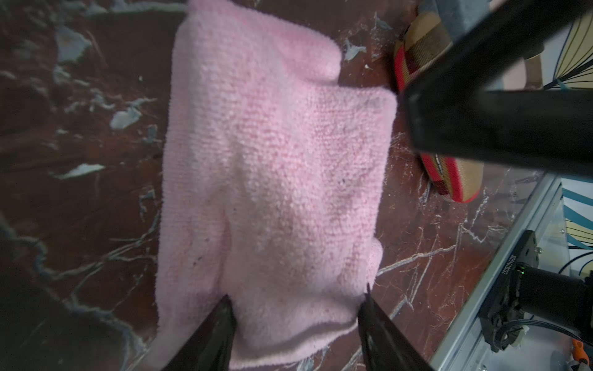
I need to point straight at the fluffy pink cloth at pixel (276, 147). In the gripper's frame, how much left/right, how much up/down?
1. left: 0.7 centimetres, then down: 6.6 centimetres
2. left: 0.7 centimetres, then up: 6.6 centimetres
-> 2
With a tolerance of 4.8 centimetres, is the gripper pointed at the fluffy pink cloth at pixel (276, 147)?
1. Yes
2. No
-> 2
